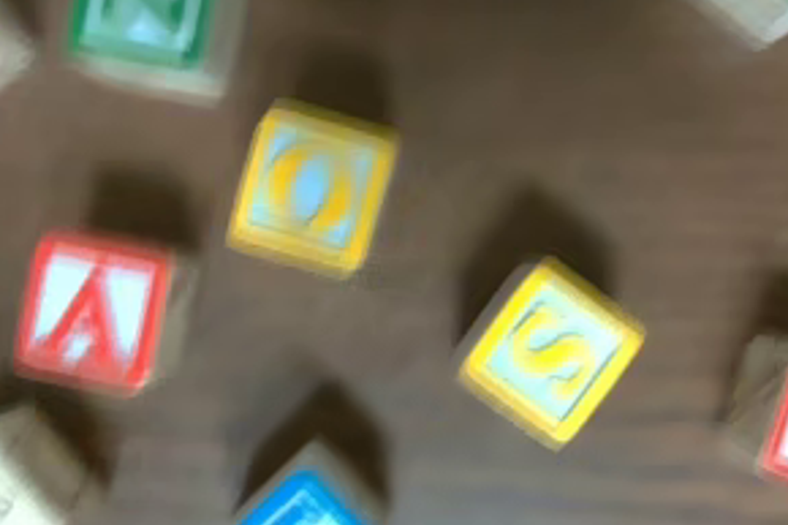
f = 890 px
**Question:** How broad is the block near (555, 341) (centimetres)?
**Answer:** about 3.1cm

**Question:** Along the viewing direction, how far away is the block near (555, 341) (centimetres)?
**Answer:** about 19.6cm

